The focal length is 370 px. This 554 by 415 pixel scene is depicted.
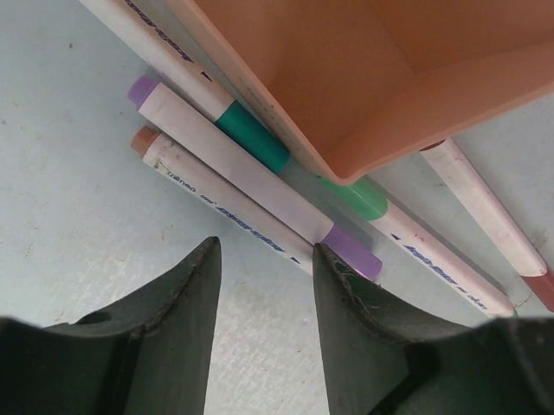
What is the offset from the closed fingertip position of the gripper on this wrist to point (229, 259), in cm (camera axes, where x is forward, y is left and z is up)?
(1.0, 1.5, -0.4)

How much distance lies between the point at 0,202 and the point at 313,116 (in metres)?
0.126

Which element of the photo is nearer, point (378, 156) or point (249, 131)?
point (378, 156)

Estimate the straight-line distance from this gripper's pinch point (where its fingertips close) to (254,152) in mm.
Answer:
40

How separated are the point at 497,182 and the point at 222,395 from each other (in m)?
0.163

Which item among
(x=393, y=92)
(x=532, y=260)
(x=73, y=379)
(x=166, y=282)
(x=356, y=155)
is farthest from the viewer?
(x=532, y=260)

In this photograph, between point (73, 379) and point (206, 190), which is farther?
point (206, 190)

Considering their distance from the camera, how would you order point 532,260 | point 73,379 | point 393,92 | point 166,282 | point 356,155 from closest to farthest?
point 73,379, point 166,282, point 356,155, point 393,92, point 532,260

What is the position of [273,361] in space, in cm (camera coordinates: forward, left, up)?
(17.4, 0.2, -7.2)

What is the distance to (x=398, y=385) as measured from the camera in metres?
0.056

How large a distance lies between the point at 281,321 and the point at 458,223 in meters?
0.094

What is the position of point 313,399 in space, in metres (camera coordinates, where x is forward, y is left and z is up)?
(0.182, -0.018, -0.094)

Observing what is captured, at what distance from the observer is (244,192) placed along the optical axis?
0.144 meters

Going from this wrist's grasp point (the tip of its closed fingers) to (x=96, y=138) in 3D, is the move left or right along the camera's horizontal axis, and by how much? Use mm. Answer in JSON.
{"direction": "left", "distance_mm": 64}

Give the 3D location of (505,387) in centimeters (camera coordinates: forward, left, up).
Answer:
(3.3, -2.0, -1.6)

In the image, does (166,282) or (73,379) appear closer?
(73,379)

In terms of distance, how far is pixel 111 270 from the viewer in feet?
0.496

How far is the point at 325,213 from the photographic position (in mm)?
162

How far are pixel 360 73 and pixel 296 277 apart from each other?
90mm

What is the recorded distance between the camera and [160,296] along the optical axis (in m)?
0.092

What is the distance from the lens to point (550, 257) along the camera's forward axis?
189 millimetres

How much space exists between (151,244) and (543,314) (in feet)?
0.659

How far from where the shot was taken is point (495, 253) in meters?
0.183

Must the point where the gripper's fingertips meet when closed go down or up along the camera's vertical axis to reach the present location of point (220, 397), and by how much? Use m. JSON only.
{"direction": "down", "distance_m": 0.071}

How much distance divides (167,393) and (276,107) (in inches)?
3.07

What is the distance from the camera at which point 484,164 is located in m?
0.172

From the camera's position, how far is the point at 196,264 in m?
0.117
